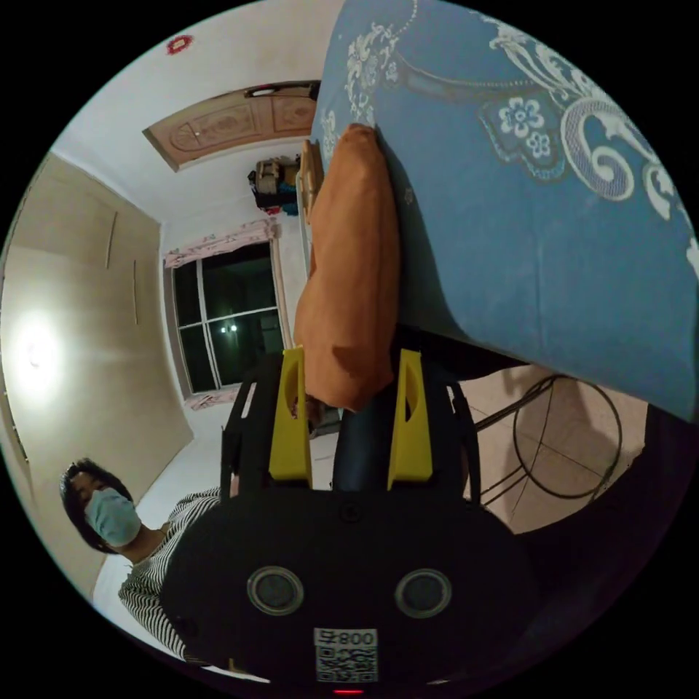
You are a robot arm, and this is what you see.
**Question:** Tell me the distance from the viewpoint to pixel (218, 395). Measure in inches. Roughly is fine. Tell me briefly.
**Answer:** Pixel (218, 395) has a depth from the camera of 134 inches.

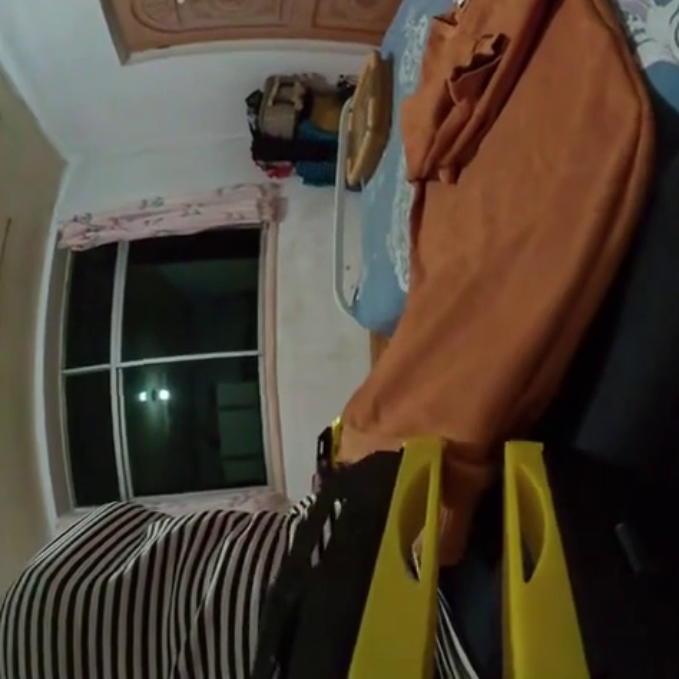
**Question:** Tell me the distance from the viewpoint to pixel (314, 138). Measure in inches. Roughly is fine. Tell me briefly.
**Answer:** Pixel (314, 138) has a depth from the camera of 140 inches.

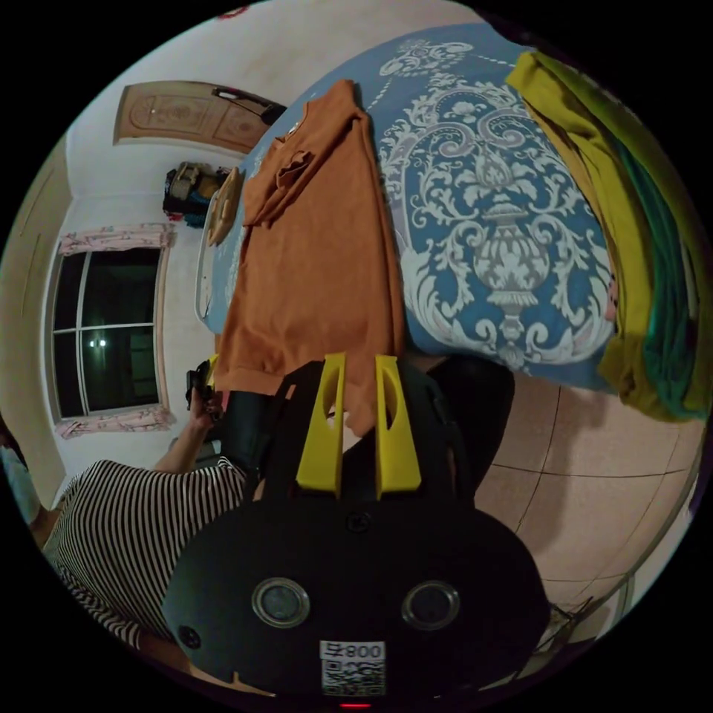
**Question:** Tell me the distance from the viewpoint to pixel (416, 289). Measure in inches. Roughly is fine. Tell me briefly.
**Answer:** Pixel (416, 289) has a depth from the camera of 9 inches.

